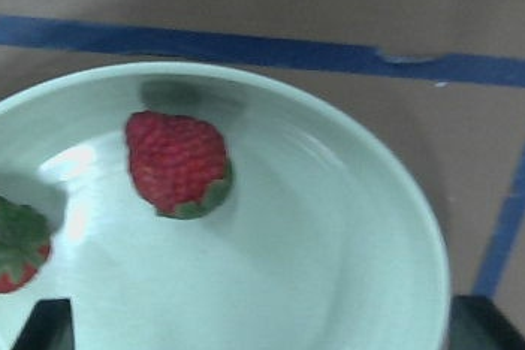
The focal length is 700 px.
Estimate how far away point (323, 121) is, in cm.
21.3
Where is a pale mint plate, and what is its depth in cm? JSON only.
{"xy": [261, 337], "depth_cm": 26.8}
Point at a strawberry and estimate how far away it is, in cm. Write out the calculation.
Location: (180, 168)
Edge pixels: (129, 164), (231, 164)
Size in the image = 231 - 129 = 102 px
Actual size: about 3.1 cm
Depth = focal length * actual size / size in the image = 700 * 3.1 / 102 = 21.3 cm
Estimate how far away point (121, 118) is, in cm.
22.0
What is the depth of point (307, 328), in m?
0.266
